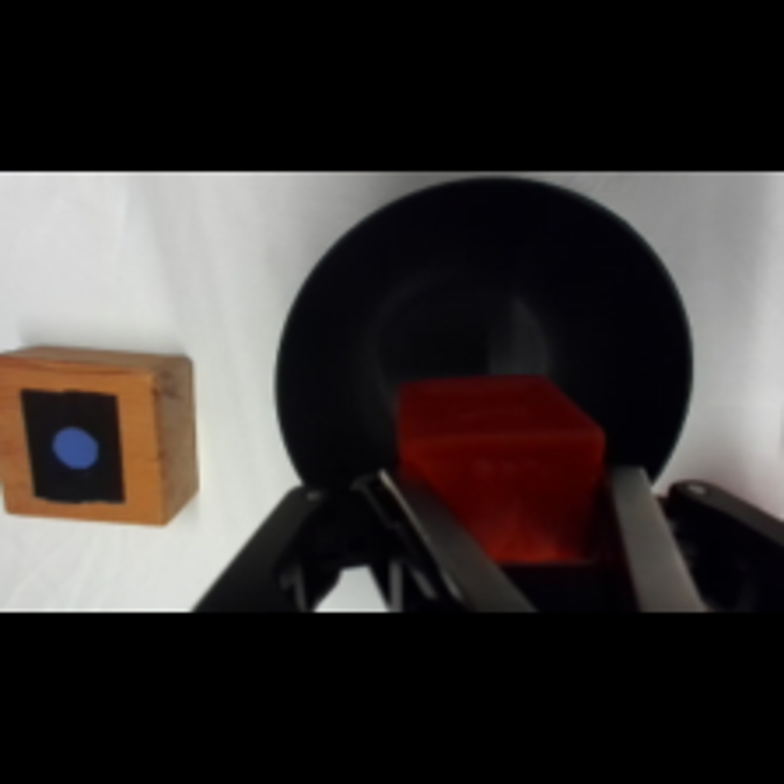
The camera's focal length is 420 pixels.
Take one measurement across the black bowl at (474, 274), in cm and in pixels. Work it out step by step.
True span ≈ 16.8 cm
Opposite edges: (283, 335), (686, 326)
Span in pixels = sqrt((686 - 283)^2 + (335 - 326)^2) = 403 px
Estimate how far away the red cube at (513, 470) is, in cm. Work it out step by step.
True span ≈ 5.2 cm
Opposite edges: (404, 470), (603, 470)
Span in pixels = 603 - 404 = 199 px
Depth = focal length * true span / span in pixels = 420 * 5.2 / 199 = 11.0 cm
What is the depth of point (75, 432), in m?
0.216
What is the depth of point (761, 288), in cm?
22.8
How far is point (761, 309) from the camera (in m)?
0.231
